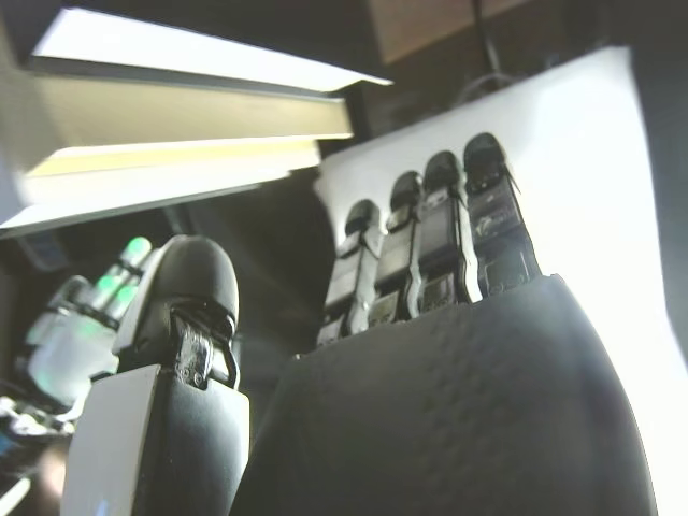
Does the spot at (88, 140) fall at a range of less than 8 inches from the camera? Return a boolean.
true
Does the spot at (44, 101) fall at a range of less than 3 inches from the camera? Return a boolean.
false
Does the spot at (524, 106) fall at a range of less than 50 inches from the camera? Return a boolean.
true
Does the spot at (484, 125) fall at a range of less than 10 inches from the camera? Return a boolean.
false
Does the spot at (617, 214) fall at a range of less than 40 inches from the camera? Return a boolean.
true
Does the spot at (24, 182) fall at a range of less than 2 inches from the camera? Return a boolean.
false
